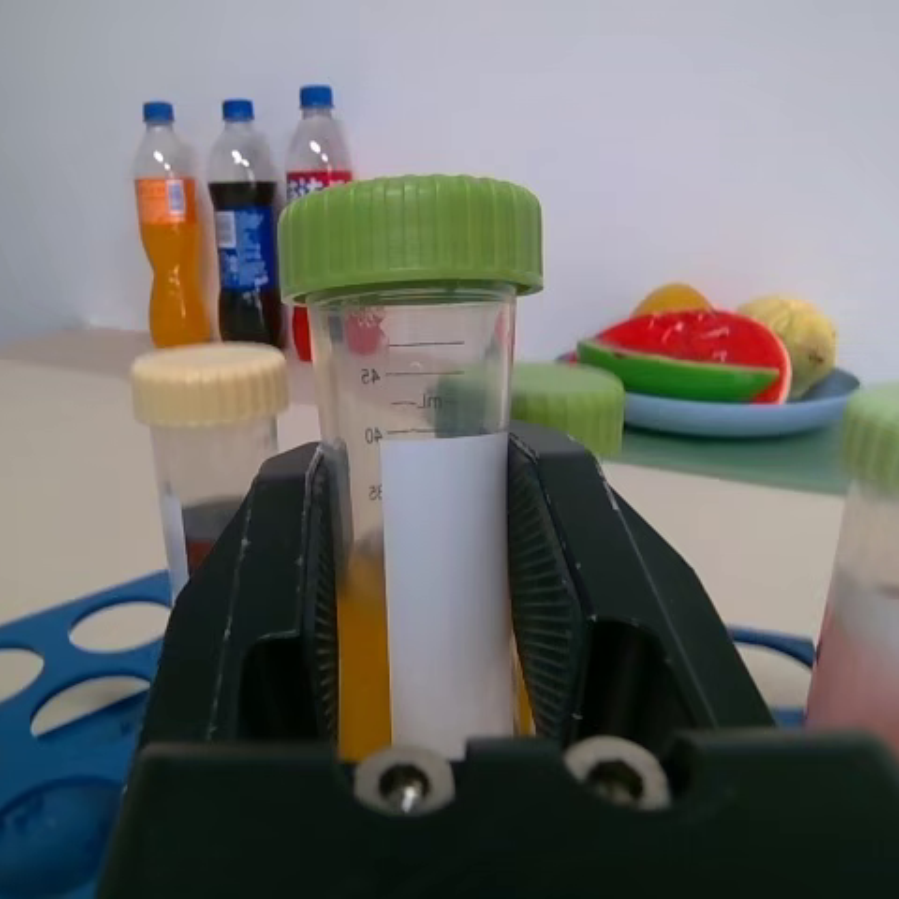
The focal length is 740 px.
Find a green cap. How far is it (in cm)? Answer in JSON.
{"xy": [411, 229], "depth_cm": 8.4}
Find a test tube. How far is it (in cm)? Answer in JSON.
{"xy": [411, 270], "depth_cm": 8.4}
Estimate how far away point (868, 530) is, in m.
0.129
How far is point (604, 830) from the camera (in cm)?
5.1
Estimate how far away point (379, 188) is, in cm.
8.4
